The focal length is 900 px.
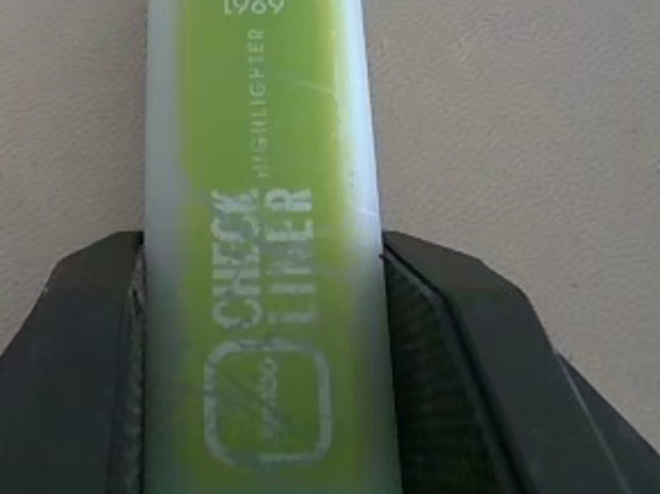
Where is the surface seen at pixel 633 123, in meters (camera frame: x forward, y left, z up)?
(0.116, -0.037, 0.016)

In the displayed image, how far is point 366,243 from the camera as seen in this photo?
87 millimetres

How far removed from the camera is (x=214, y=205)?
0.283 ft

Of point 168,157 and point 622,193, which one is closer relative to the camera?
point 168,157

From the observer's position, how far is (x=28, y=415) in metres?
0.06

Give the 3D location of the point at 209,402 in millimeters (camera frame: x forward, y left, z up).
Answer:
(80, 11, -14)

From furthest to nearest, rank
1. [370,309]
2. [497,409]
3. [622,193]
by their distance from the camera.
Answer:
[622,193]
[370,309]
[497,409]

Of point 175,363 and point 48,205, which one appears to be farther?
point 48,205

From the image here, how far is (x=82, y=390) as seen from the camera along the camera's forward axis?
2.48 inches

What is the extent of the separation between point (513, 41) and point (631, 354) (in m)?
0.04

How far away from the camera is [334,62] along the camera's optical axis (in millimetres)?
93

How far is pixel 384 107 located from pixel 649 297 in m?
0.04

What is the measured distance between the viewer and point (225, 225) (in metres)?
0.09

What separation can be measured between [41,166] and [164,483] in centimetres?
4.4

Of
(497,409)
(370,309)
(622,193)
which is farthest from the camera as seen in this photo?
(622,193)

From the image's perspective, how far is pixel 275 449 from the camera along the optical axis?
0.260ft

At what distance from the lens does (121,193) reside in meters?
0.10

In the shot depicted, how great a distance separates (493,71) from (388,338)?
0.151 feet

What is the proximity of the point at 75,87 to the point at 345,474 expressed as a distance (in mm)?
58

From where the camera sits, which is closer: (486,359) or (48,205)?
(486,359)

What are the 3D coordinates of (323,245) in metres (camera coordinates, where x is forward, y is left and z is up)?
(0.086, 0.001, 0.000)

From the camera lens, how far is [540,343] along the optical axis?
71 millimetres
